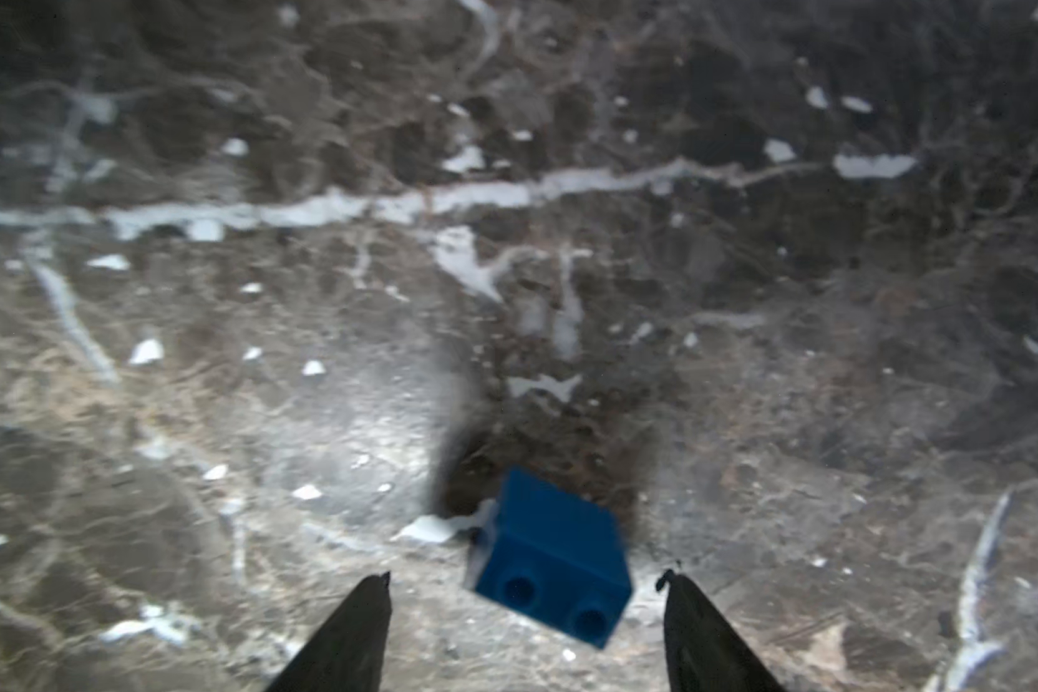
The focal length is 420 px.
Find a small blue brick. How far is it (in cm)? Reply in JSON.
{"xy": [549, 556], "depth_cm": 9.0}
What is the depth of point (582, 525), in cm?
10.5
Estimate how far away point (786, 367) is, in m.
0.11
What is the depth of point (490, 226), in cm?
10.5
